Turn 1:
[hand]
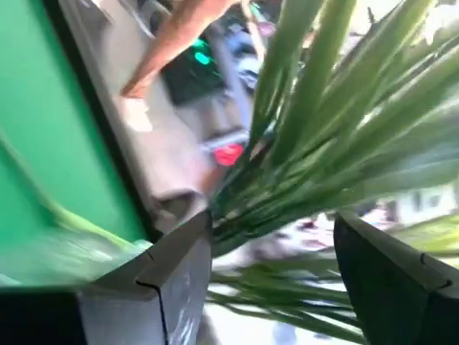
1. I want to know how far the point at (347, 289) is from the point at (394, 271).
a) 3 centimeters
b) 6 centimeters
a)
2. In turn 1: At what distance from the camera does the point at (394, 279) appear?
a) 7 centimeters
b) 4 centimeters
a)
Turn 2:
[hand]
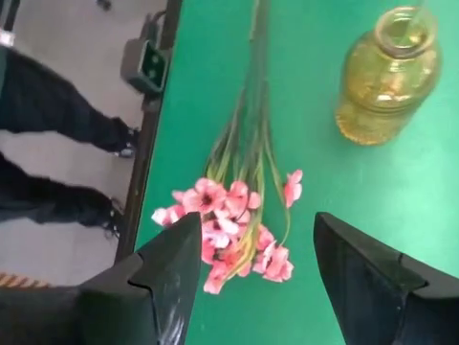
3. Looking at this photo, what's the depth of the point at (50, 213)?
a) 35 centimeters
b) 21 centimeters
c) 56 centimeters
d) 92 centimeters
d)
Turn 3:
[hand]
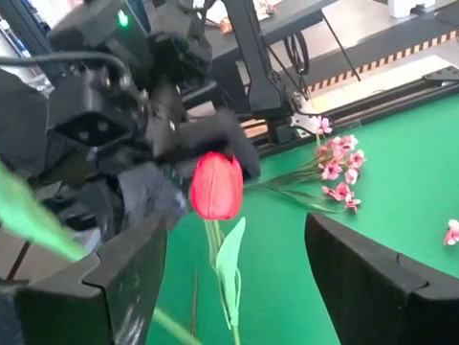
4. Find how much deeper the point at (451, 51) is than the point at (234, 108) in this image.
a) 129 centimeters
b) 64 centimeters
a)
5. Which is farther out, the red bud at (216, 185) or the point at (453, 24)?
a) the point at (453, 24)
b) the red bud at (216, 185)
a)
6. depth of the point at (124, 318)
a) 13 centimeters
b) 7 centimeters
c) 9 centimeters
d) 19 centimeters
b)
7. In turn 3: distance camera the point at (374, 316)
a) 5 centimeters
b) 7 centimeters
b)
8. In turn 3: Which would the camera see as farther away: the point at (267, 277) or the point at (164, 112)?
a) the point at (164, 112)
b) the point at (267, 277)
b)
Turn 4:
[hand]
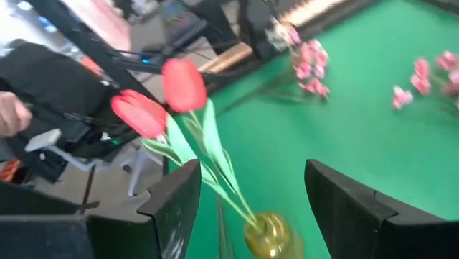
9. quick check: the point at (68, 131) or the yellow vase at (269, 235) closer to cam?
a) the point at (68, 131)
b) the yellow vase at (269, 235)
b)
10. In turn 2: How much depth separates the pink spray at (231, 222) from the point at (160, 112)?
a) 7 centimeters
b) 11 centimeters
b)
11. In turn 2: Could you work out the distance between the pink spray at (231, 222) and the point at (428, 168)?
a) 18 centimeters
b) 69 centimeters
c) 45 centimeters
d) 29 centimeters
a)
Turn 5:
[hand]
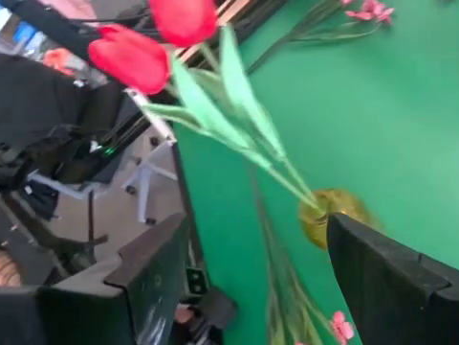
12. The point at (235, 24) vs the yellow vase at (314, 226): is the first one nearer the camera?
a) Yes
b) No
b)
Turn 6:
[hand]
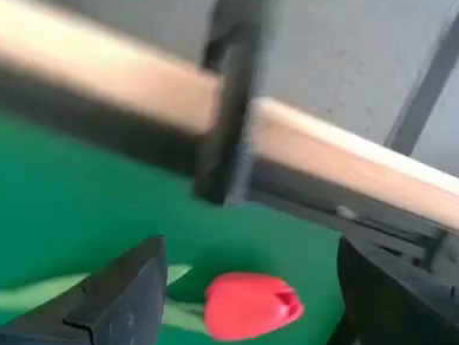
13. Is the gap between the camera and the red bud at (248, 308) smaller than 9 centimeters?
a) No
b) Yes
a)
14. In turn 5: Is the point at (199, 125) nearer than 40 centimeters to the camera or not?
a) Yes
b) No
a)
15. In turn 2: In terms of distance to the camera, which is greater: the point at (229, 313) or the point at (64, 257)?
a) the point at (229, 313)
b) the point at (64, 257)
b)
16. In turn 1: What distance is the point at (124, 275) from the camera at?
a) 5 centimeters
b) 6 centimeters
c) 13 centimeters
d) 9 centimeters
b)
